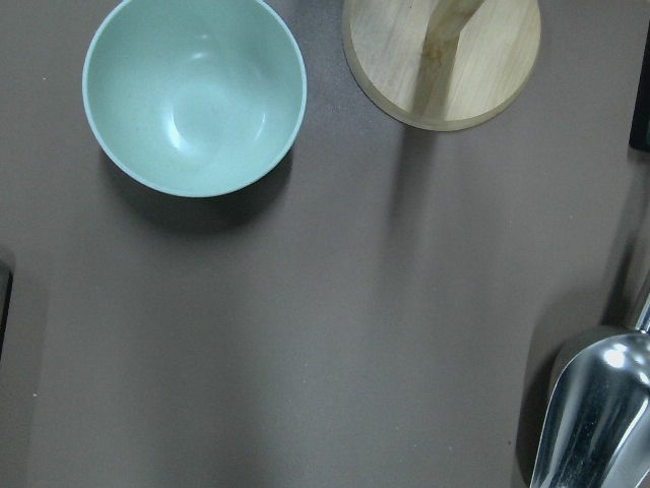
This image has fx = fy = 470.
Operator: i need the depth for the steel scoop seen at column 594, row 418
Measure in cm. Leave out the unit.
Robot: 33.4
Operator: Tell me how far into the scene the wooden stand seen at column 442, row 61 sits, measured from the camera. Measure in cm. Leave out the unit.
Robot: 34.2
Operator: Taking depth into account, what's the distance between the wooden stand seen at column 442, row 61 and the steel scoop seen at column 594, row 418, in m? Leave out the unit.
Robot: 0.279
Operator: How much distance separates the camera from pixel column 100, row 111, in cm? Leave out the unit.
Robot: 28.8
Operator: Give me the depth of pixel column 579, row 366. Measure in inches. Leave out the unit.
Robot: 12.6
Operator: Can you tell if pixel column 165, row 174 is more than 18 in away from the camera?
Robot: Nope.
